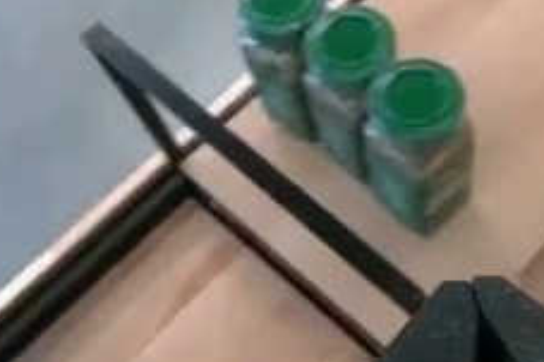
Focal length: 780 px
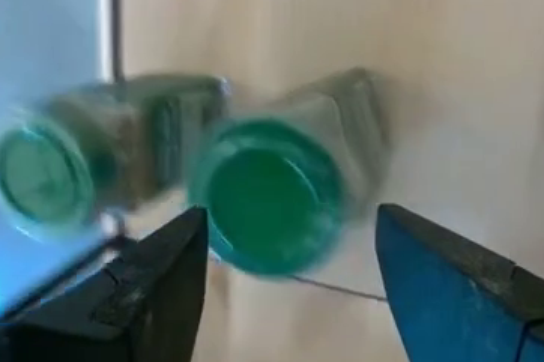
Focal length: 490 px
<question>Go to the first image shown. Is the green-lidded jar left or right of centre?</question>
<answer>right</answer>
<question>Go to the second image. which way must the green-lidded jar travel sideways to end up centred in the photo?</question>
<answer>right</answer>
